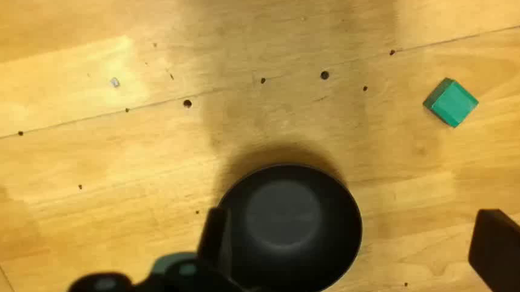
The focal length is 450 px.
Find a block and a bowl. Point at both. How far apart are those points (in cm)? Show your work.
Block: at (451, 103), depth ≈ 44.8 cm
Bowl: at (292, 230), depth ≈ 50.3 cm
Gap across the image ≈ 20.5 cm
Depth gap = 50.3 - 44.8 = 5.5 cm
Total distance = √(gap across the image² + depth gap²) = √(20.5² + 5.5²) = 21.2 cm
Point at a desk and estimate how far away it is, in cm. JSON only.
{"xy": [35, 227], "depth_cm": 49.7}
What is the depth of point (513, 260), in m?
0.135
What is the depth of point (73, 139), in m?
0.463
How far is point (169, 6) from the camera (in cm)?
42.3
